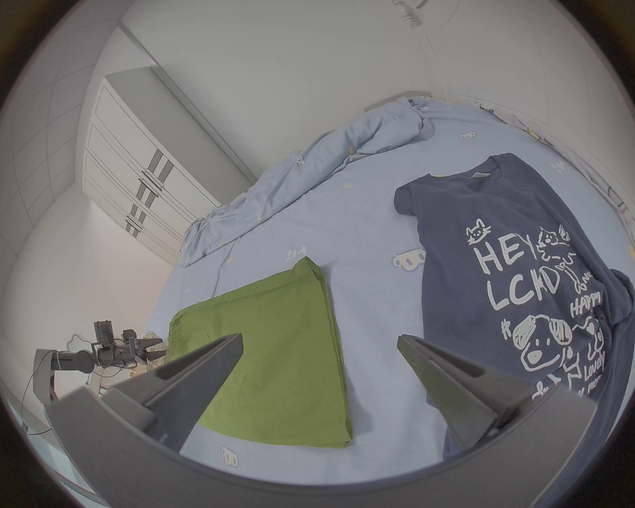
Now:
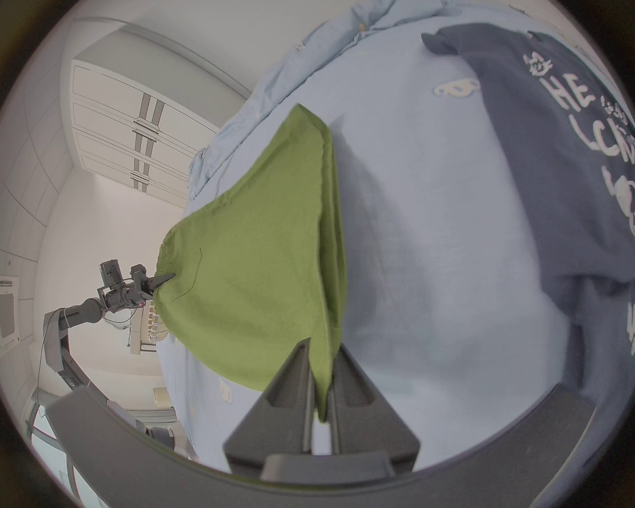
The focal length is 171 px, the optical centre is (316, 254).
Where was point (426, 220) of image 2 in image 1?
[371, 363]
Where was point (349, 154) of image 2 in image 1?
[332, 305]
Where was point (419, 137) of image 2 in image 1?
[376, 304]
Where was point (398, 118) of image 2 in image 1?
[365, 283]
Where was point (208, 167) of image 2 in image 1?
[206, 245]
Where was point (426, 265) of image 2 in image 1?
[369, 387]
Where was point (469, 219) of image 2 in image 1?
[394, 365]
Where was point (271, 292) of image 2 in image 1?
[279, 393]
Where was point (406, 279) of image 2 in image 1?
[359, 394]
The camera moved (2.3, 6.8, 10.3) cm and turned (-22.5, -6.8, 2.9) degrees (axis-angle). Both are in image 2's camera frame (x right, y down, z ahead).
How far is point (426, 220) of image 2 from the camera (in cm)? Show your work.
In image 1: (371, 363)
Lens distortion: too large to triangulate
Depth by eye ≈ 9.1 cm
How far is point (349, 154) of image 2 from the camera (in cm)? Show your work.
In image 1: (332, 305)
Lens distortion: too large to triangulate
Depth by eye ≈ 14.5 cm
